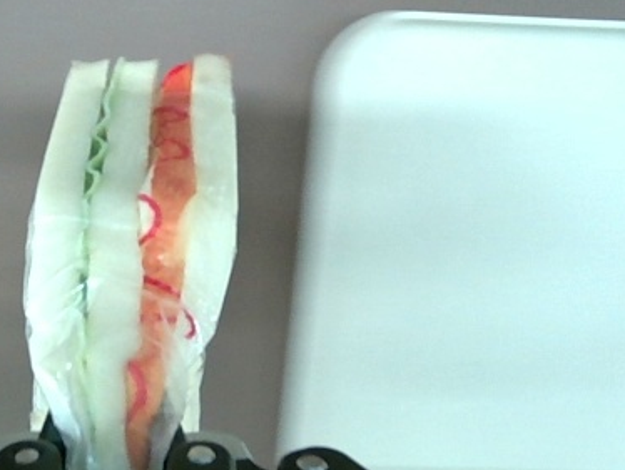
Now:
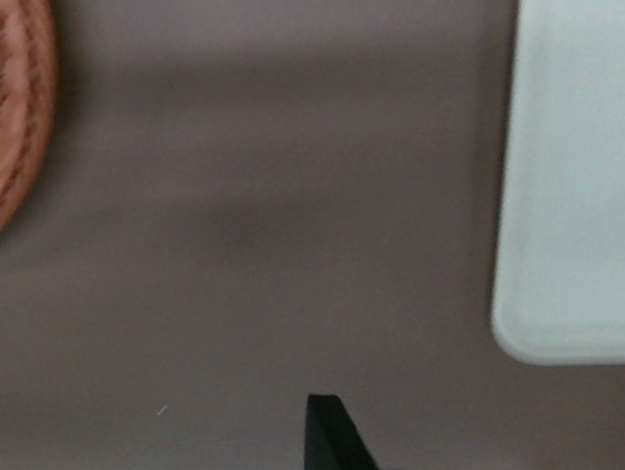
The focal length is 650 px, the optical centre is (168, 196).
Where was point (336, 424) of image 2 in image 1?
on the gripper
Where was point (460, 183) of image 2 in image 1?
[249, 301]
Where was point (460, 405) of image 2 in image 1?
out of view
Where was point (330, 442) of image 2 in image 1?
on the gripper
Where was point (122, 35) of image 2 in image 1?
out of view
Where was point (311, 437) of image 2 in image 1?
on the gripper
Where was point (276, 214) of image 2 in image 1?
hidden
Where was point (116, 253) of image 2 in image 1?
out of view
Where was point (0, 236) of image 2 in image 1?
out of view
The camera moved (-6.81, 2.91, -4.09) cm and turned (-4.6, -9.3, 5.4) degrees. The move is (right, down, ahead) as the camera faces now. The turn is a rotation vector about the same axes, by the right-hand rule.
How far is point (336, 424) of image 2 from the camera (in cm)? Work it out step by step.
Match in image 1: it moves with the camera, so can't triangulate
Depth by eye ≈ 12.9 cm
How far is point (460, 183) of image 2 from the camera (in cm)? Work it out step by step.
Match in image 1: (249, 301)
Lens distortion: small
Without the rotation = (249, 301) rotated by (4.6, 9.3, -5.4) degrees = (365, 237)
Parallax in x = 365 - 460 = -95 px
Pixels from centre = 365 - 168 = 197 px
Depth = (focal length · move right - pixels from centre · move ahead) / parallax = (650 · (-6.81) - 197 · (-4.09)) / (-95) = (-4426.5 - (-805.73)) / (-95) = -3620.77 / (-95) = 38.1 cm
